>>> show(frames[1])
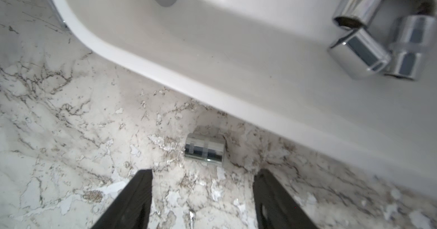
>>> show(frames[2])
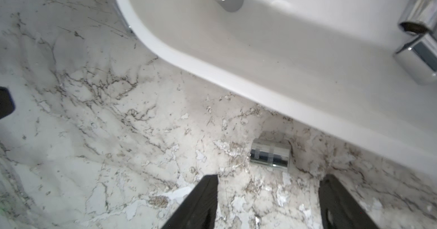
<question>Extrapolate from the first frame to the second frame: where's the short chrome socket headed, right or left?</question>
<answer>right</answer>
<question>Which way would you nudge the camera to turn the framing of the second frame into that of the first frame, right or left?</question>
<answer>right</answer>
